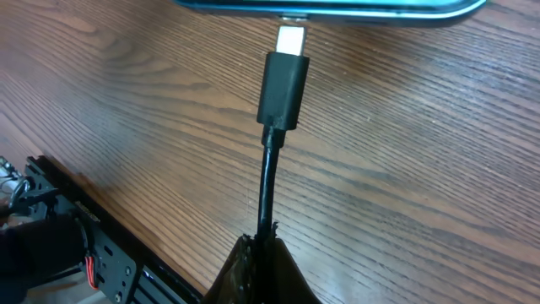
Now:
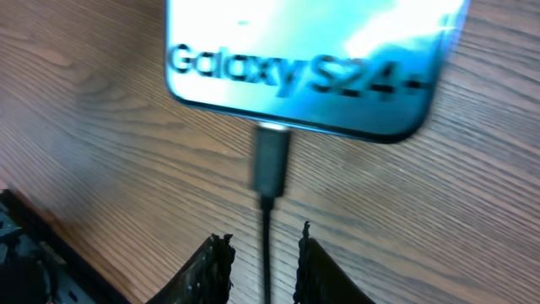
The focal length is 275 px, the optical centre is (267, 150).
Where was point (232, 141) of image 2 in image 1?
[257, 99]
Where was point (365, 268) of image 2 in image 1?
[392, 221]
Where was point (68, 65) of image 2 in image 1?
[93, 31]
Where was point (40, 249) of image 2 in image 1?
[77, 208]
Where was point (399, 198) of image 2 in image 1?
[430, 149]
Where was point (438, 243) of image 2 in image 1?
[470, 195]
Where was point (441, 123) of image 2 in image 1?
[479, 70]
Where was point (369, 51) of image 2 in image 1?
out of view
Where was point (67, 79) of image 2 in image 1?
[93, 45]
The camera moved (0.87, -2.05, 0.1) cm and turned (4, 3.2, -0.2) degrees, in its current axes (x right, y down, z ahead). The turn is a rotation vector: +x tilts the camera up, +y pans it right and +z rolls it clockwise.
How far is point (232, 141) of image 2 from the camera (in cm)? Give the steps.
Same point in image 1: (257, 99)
Lens distortion: small
Corrected for the turn = (257, 99) rotated by (-4, -3.2, 0.2) degrees = (242, 118)
Shift in y = 118 - 141 = -23 px
Pixels from centre = 118 - 150 = -32 px
Depth = (focal length * move down - pixels from centre * move ahead) / shift = (275 * (-2.05) - (-32) * 0.1) / (-23) = (-563.75 - (-3.2)) / (-23) = -560.55 / (-23) = 24.4 cm
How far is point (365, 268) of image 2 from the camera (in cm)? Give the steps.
Same point in image 1: (392, 221)
Lens distortion: small
Corrected for the turn = (392, 221) rotated by (-4, -3.2, 0.2) degrees = (376, 240)
Shift in y = 240 - 268 = -28 px
Pixels from centre = 240 - 150 = 90 px
Depth = (focal length * move down - pixels from centre * move ahead) / shift = (275 * (-2.05) - 90 * 0.1) / (-28) = (-563.75 - 9) / (-28) = -572.75 / (-28) = 20.5 cm
